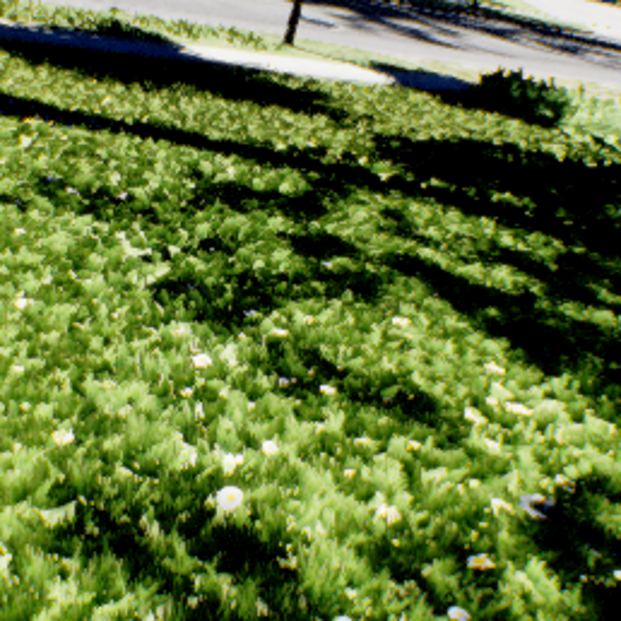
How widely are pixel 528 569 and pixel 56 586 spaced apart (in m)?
1.33

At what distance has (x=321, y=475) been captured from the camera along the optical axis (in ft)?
8.31

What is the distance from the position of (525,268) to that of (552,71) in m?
16.9

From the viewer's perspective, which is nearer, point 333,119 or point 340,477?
point 340,477

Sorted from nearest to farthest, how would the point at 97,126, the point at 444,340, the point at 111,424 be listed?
the point at 111,424 < the point at 444,340 < the point at 97,126

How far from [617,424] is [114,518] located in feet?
6.96

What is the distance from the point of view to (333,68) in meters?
13.7

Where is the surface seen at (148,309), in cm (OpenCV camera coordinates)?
(-72, -1, 331)

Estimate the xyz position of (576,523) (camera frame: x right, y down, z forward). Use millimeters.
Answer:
(770, 620, 2494)

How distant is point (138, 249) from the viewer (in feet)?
13.2

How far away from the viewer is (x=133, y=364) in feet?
9.16

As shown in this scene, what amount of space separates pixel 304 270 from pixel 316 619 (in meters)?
2.24

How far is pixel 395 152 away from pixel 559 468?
5333mm

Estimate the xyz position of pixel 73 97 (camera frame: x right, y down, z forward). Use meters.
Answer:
(-2.50, -2.25, 7.69)

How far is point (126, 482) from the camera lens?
7.30ft

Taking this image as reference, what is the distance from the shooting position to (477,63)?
18179mm

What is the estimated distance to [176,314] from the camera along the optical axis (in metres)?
3.40

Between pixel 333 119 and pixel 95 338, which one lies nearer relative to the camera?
pixel 95 338

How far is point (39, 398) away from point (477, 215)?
395 cm

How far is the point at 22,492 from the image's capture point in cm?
213

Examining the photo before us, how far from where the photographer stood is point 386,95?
12.3 meters

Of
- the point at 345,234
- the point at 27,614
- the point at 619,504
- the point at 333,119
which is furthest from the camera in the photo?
the point at 333,119
